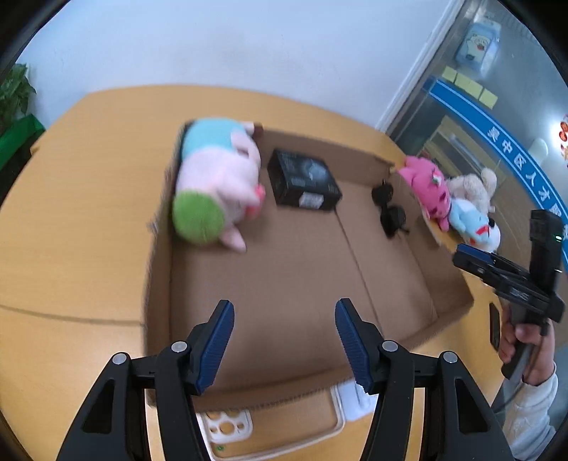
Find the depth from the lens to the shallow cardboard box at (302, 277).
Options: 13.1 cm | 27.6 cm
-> 27.6 cm
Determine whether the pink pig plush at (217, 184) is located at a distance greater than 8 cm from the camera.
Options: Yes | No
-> Yes
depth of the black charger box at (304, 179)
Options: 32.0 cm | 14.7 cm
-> 32.0 cm
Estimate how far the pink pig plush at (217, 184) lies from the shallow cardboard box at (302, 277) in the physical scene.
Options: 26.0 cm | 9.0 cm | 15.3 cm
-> 15.3 cm
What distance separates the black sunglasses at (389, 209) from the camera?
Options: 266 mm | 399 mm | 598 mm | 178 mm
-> 399 mm
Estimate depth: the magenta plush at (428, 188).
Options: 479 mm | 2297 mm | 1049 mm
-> 479 mm
